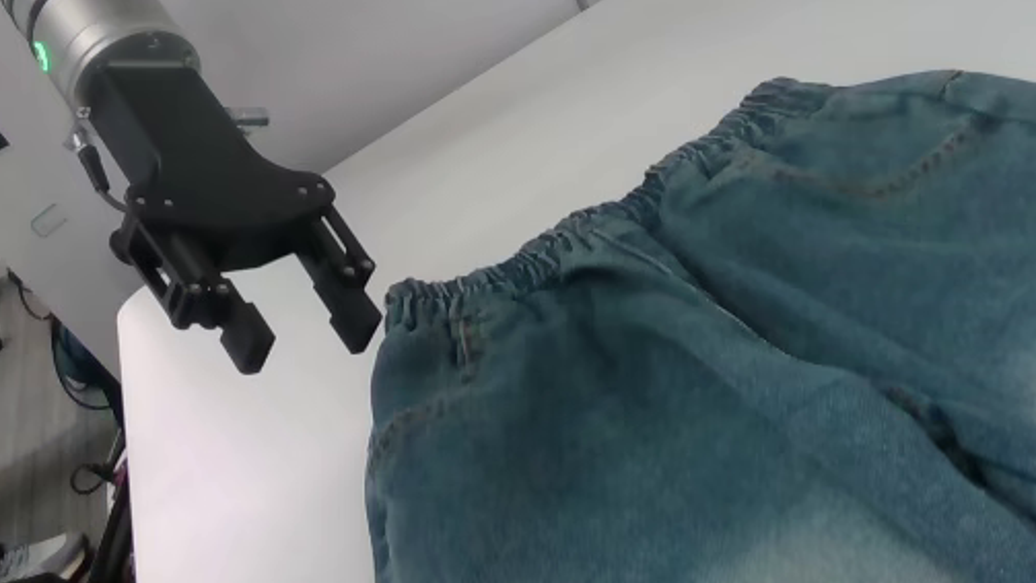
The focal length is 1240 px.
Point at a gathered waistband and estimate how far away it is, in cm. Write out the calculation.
Position in the image: (781, 99)
Endpoints: (393, 326), (832, 87)
Apparent size = √((832 − 393)² + (326 − 87)²) = 500 px
Real size ≈ 24.0 cm
Distance = focal length × real size ÷ apparent size = 1240 × 24.0 ÷ 500 = 59.5 cm
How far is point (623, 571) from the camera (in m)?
0.418
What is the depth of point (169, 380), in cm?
73.7
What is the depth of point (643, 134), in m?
0.686
